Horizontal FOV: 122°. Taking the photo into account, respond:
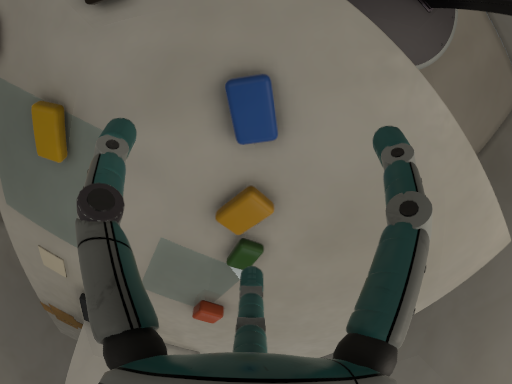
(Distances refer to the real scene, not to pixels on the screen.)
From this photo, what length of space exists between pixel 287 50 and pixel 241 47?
37mm

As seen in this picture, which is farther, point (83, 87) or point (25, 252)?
point (25, 252)

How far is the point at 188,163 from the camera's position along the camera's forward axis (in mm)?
239

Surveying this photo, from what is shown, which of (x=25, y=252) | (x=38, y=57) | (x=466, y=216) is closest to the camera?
(x=38, y=57)

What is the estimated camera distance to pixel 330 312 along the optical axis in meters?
0.46

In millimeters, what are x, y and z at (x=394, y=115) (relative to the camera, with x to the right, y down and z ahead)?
(136, -75, 201)

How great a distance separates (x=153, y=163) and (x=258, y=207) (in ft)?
0.40

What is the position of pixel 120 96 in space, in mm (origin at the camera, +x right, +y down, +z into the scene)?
(-129, -91, 192)

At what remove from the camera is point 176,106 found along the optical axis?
7.95 inches

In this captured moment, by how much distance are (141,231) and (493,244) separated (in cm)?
69.7

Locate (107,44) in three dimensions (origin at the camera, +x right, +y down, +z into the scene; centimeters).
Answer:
(-13.4, -13.3, 16.0)

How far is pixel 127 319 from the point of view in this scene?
4.2cm

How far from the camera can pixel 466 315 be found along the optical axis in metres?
0.74

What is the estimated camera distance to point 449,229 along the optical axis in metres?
0.30

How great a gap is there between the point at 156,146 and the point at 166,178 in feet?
0.13

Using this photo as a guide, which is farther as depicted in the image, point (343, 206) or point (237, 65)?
point (343, 206)

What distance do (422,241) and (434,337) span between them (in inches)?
54.30

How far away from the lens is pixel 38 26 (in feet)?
0.43

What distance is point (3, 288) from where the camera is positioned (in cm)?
114.8

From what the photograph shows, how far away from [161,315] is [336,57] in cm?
59.1

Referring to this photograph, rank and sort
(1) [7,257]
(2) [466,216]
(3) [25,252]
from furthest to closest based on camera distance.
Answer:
(1) [7,257] → (3) [25,252] → (2) [466,216]

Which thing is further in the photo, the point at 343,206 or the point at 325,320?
the point at 325,320

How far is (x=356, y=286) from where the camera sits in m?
0.39
